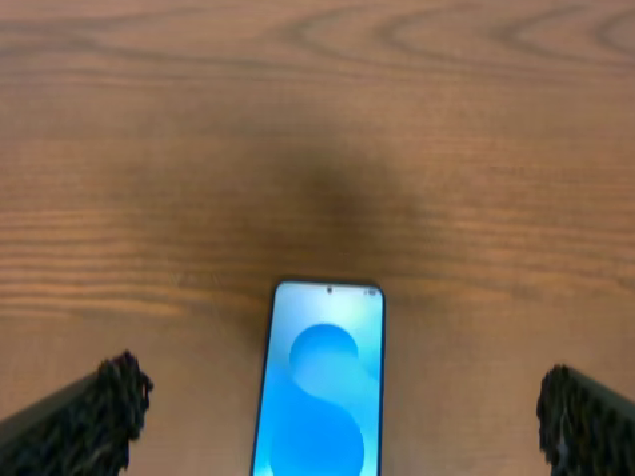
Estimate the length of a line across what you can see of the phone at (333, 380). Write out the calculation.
Physical size ≈ 7.3 cm
Opposite edges: (263, 377), (381, 382)
Apparent size = √((381 - 263)² + (382 - 377)²) = 118 px
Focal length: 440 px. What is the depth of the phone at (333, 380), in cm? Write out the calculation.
Distance from the camera = focal length × physical size / apparent size = 440 × 7.3 / 118 = 27.2 cm
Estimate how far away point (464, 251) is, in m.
0.311
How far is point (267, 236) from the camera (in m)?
0.310
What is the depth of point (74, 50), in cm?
37.4
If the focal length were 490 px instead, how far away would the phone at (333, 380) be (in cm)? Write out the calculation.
Distance from the camera = focal length × physical size / apparent size = 490 × 7.3 / 118 = 30.3 cm
